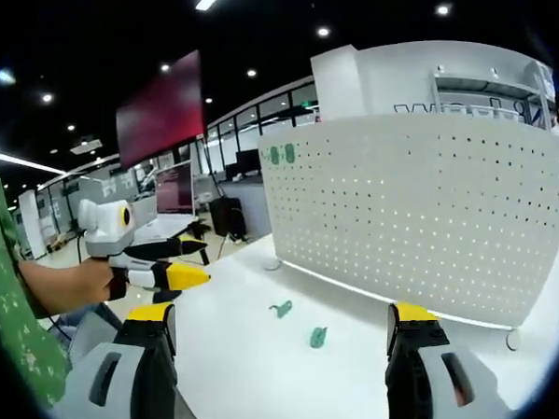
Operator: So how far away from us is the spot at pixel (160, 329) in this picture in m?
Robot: 0.07 m
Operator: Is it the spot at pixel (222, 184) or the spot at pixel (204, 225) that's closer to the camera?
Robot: The spot at pixel (222, 184)
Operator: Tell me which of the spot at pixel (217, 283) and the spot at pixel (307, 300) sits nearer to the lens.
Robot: The spot at pixel (307, 300)
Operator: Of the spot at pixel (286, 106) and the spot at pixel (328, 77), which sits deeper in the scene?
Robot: The spot at pixel (286, 106)
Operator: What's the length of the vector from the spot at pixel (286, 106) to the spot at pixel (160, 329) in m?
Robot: 4.43 m
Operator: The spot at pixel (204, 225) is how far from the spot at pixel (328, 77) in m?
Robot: 3.20 m
